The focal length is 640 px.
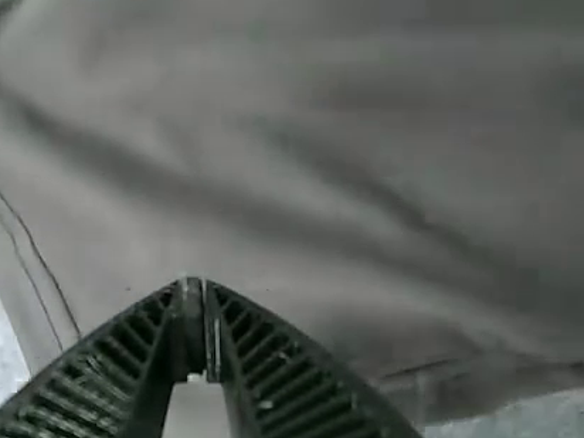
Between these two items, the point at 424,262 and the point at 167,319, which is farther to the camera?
the point at 424,262

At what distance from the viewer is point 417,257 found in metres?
0.197

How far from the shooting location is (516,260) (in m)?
0.200

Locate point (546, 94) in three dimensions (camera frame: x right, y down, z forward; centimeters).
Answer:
(7.1, -3.5, 18.9)

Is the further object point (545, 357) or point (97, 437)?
point (545, 357)

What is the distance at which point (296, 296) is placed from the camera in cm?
19.6

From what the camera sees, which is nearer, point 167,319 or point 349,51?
point 167,319

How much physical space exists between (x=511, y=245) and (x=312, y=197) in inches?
2.37

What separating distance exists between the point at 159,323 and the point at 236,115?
8.4cm

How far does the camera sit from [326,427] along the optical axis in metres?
0.088

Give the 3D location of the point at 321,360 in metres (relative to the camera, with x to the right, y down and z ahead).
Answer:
(0.004, 0.022, 0.102)

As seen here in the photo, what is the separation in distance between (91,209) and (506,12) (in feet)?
0.427

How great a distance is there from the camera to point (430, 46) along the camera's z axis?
0.602ft

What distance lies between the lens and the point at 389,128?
0.616ft

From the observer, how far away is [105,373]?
0.098m

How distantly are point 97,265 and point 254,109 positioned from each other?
0.066m

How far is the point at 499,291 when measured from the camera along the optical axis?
0.661ft

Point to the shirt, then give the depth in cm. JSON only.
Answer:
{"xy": [359, 115], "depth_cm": 18.6}
